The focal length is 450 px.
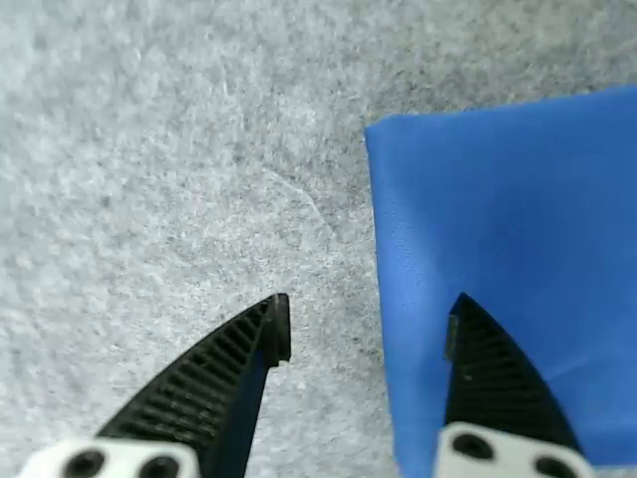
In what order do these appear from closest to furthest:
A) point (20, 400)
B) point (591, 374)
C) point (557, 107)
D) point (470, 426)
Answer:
1. point (470, 426)
2. point (557, 107)
3. point (591, 374)
4. point (20, 400)

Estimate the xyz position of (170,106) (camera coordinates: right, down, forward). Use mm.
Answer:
(-44, -41, 146)

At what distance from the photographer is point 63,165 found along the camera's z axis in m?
0.15

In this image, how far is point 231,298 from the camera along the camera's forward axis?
0.18m

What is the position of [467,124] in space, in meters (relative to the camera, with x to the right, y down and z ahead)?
(0.048, -0.033, 0.137)

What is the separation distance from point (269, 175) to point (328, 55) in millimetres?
44

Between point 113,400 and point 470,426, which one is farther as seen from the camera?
point 113,400

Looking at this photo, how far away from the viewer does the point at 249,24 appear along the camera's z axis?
0.14 meters

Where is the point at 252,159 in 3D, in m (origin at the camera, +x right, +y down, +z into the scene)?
(-0.019, -0.025, 0.157)

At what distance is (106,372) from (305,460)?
0.313ft

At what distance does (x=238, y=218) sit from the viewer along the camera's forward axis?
6.50 inches

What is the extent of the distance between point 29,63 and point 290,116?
0.08 meters

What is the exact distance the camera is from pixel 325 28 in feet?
0.46

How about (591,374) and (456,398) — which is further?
(591,374)

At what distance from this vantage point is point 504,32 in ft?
0.47

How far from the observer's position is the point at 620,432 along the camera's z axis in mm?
157

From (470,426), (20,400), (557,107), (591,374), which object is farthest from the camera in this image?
(20,400)

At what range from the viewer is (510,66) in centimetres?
14.6

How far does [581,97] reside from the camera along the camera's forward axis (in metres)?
0.13

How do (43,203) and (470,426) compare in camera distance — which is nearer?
(470,426)

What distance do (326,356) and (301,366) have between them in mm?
12

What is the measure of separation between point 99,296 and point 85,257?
1.7 cm

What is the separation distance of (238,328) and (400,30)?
0.336ft
